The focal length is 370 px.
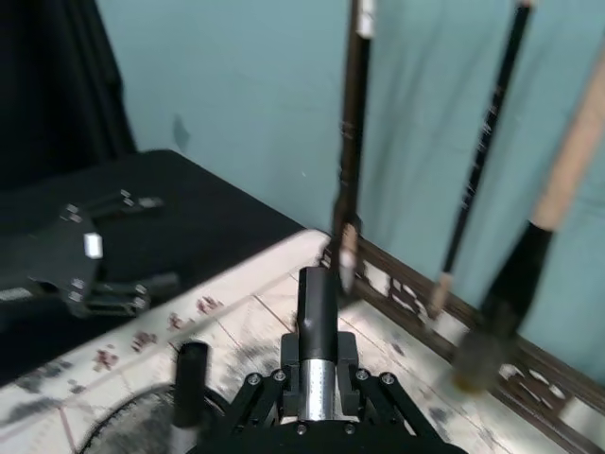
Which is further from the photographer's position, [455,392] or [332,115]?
[332,115]

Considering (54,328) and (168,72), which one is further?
(168,72)

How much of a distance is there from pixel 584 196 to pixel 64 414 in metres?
0.432

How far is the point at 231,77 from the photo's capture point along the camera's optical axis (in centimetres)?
48.8

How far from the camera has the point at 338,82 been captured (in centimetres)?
37.7

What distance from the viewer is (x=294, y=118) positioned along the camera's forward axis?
0.440m

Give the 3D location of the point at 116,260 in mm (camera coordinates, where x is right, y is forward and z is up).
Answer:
(-213, 429, -39)

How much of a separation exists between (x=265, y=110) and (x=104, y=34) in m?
0.441

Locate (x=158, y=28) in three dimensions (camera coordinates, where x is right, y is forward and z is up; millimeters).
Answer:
(-214, 556, 299)

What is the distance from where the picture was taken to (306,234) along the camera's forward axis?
0.447m

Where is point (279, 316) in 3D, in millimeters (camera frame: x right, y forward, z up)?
(-20, 360, -86)

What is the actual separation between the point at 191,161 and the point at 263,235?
260 mm

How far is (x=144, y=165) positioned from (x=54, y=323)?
1.005ft

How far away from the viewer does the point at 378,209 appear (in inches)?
15.91

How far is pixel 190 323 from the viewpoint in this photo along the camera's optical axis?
13.91 inches

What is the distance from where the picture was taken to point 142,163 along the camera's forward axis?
1.968 ft

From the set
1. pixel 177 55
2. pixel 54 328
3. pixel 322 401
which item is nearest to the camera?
pixel 322 401

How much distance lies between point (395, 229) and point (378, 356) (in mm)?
137

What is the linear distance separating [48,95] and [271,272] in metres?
0.647

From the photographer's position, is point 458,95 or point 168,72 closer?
point 458,95

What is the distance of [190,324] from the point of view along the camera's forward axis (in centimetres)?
35.1

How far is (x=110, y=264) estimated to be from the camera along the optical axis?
42.4cm

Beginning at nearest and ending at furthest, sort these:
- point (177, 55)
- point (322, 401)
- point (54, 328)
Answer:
point (322, 401) → point (54, 328) → point (177, 55)
